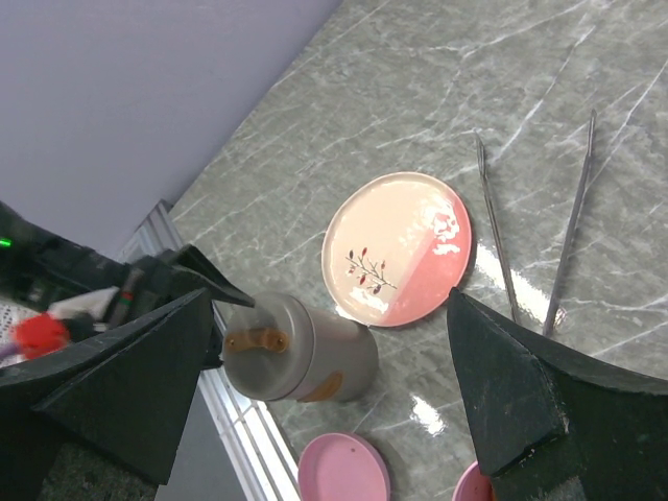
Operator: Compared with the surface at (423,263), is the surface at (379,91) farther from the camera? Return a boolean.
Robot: True
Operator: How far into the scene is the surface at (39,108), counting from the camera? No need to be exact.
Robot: Roughly 65 cm
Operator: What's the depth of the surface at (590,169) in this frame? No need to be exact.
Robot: Roughly 45 cm
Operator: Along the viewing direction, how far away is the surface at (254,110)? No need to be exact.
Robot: Roughly 81 cm
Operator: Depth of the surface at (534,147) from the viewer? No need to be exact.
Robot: Roughly 49 cm
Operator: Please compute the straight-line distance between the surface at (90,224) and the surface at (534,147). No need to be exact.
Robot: Roughly 81 cm
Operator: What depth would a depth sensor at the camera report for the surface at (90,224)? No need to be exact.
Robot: Roughly 81 cm
